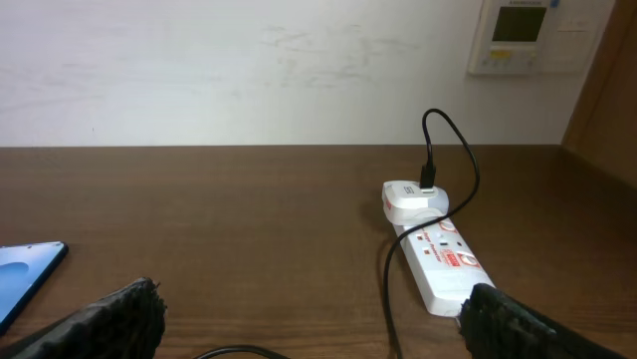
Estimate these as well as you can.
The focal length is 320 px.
<question>which way to nudge the arm for the phone, left or right</question>
<answer>left</answer>
<question>Estimate the distance from the fingertips to the white adapter at (448,270). (in meters) Leave out the unit.</question>
<answer>0.253</answer>
